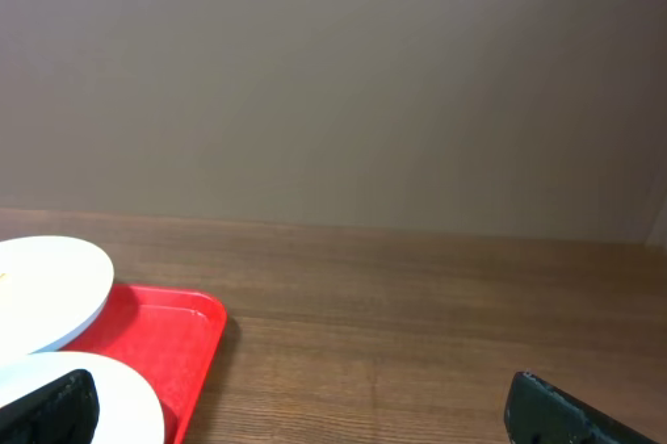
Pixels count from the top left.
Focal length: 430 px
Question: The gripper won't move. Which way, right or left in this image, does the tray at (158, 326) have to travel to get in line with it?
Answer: Right.

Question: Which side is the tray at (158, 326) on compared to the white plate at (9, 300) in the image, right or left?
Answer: Right.

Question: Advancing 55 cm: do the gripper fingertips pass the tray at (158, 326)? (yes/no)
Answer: Yes.

